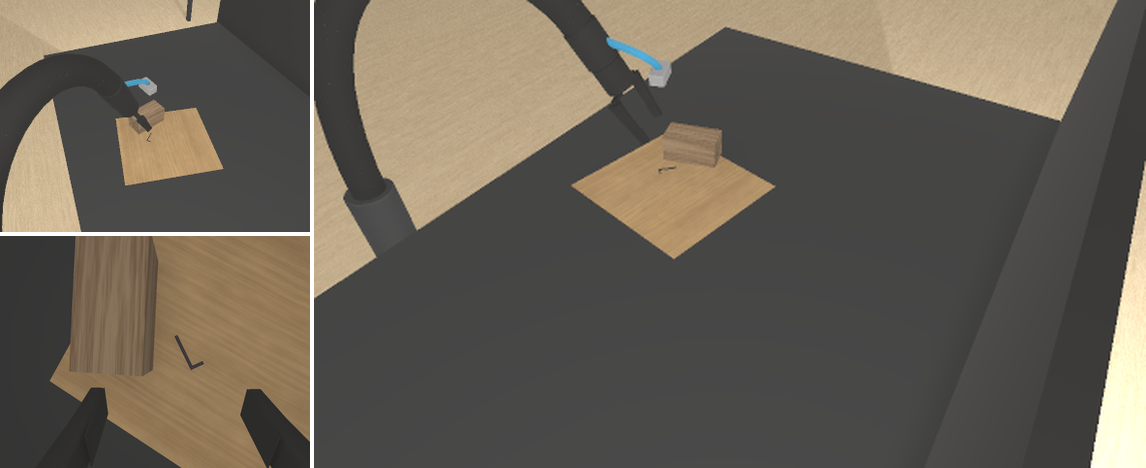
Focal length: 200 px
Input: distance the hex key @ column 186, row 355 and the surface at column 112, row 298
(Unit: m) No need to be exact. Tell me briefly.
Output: roughly 0.09 m
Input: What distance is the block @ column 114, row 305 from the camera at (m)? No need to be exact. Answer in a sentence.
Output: The depth is 0.15 m.
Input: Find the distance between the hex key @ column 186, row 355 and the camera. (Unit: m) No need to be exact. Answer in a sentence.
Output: I'd say 0.20 m.
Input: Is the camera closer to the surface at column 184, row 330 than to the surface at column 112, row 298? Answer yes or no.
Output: No
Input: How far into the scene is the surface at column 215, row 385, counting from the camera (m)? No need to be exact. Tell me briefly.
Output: Roughly 0.20 m from the viewpoint.
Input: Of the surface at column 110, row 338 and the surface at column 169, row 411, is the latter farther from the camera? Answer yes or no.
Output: Yes
